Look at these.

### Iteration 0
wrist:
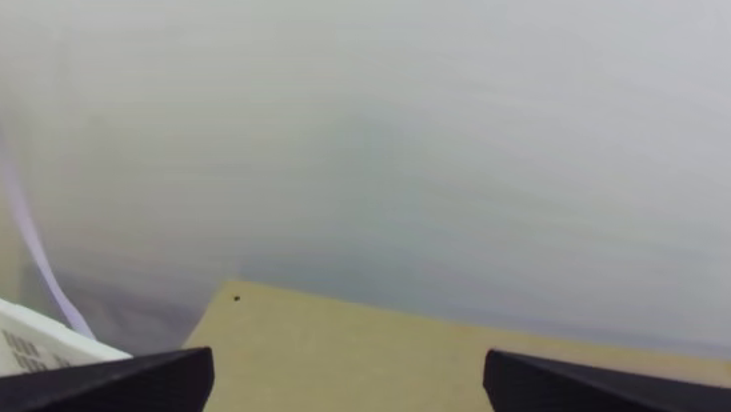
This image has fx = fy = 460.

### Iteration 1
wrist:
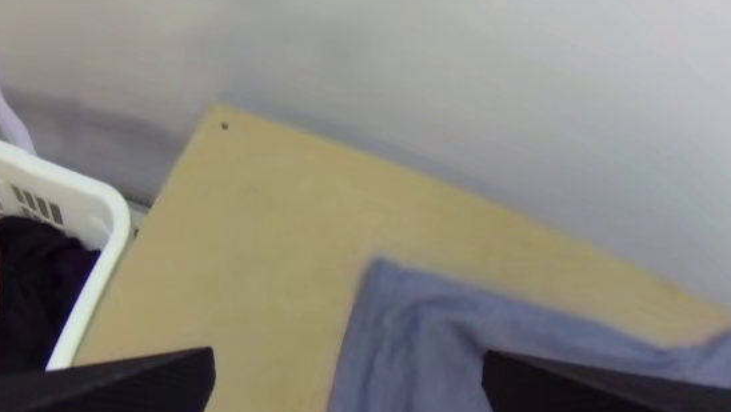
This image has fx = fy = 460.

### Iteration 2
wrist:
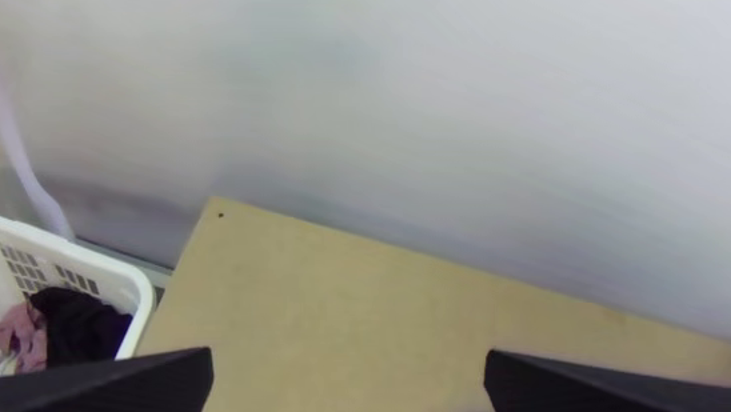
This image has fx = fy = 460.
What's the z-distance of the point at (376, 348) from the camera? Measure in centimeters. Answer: 50.2
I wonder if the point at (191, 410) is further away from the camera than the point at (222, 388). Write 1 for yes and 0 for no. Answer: 0
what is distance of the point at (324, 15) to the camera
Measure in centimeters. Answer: 44.2
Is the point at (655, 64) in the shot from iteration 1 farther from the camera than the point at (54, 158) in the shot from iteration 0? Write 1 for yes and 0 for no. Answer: 0
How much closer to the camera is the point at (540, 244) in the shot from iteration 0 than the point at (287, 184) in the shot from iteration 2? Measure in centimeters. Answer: 18.3
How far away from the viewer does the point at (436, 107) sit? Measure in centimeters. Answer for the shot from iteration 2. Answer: 51.2
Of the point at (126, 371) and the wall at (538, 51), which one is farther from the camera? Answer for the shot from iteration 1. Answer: wall at (538, 51)
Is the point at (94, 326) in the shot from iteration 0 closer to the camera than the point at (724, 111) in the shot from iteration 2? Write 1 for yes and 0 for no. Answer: 0
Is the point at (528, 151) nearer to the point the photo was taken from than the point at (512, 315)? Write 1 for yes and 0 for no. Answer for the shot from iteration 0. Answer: 1
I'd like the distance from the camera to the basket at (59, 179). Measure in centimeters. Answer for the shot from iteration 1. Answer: 37.9
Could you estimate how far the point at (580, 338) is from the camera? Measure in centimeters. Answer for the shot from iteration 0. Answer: 50.6
